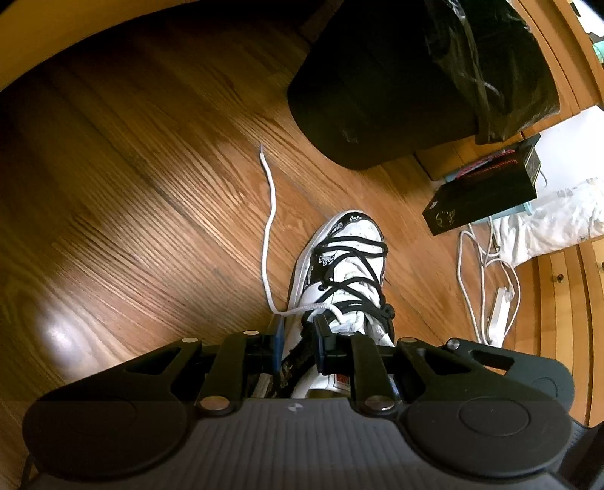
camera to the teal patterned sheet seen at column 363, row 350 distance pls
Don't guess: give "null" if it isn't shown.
null
Does the wooden plank floor seen at column 151, row 211 sit beyond the 100 millimetres mark from the camera? Don't guess: give "null" if it isn't shown.
Yes.
